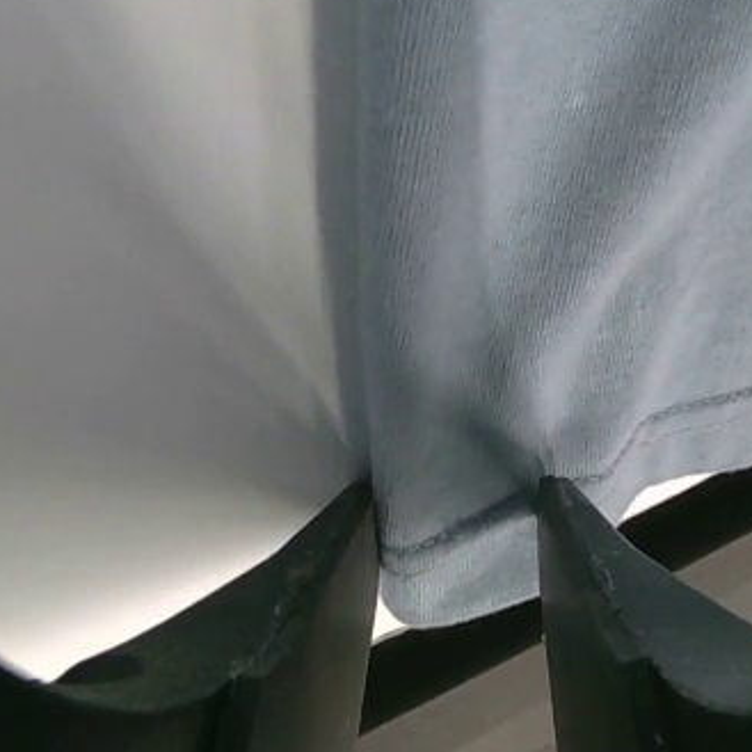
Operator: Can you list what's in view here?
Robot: grey-blue cloth, white surface, dark gripper fingers
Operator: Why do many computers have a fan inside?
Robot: The fan moves air over hot parts such as the processor to keep them from overheating.
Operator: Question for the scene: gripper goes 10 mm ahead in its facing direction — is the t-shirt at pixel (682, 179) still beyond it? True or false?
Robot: True.
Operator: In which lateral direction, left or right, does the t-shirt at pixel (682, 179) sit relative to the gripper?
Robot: Right.
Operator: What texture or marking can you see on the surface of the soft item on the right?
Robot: fine ribbed knit lines
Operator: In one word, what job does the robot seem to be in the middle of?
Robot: folding
